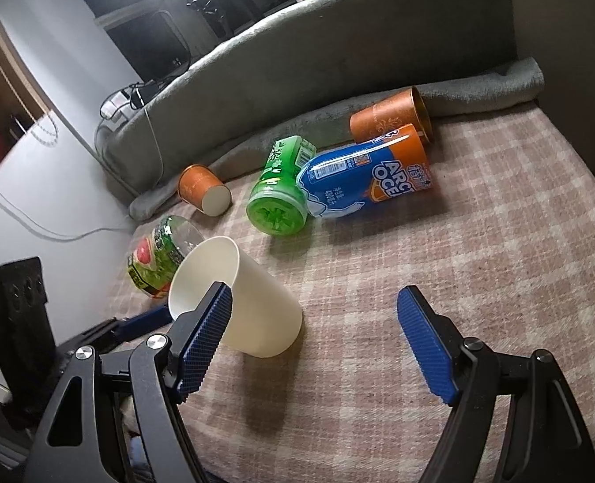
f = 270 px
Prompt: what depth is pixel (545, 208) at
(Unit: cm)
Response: 16.1 centimeters

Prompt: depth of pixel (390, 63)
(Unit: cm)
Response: 28.2 centimeters

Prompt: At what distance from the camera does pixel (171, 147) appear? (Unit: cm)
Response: 47.3 centimeters

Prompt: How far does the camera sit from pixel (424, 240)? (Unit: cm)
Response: 21.8 centimeters

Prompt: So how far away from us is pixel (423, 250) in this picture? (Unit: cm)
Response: 21.3 centimeters

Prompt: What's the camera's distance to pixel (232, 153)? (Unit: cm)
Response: 41.7 centimeters

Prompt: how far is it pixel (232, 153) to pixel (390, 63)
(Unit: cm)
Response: 27.8 centimeters

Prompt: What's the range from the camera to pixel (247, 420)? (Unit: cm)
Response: 20.0 centimeters

